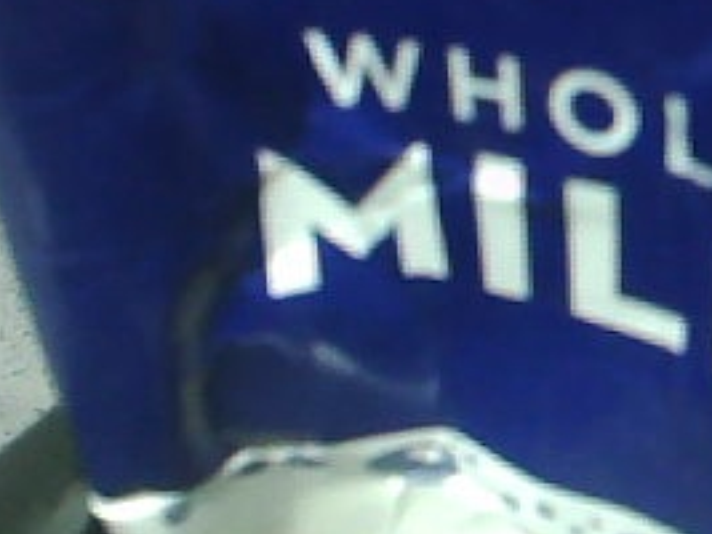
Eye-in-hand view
From the spot at pixel [625, 137], how far is the spot at pixel [116, 134]?
(A) 1.4 cm (B) 0.8 cm (C) 2.8 cm
-> (C)
How long would a straight line from the spot at pixel [444, 319] to the spot at pixel [516, 441] be?
-> 1.1 cm
What distance separates the spot at pixel [116, 134] from the camera?
(A) 7.3 cm (B) 12.9 cm
-> (A)
